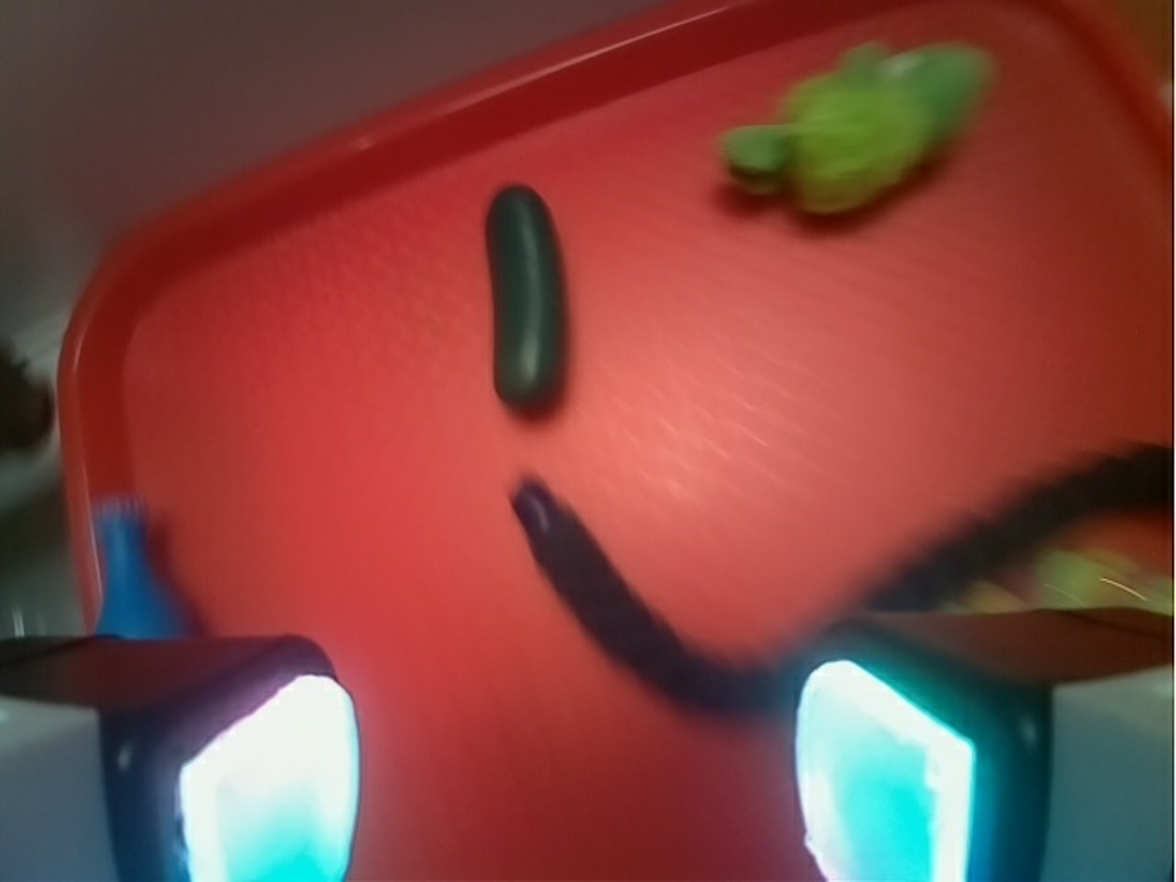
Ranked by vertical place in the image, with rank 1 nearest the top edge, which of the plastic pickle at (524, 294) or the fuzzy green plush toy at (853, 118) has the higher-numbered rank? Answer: the plastic pickle
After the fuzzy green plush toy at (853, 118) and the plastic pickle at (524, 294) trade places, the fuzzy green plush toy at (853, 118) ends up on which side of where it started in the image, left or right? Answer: left
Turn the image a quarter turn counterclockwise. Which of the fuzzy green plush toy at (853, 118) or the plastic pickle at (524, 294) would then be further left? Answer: the fuzzy green plush toy
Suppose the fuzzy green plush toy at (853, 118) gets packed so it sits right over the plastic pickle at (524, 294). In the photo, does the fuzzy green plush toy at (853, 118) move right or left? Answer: left
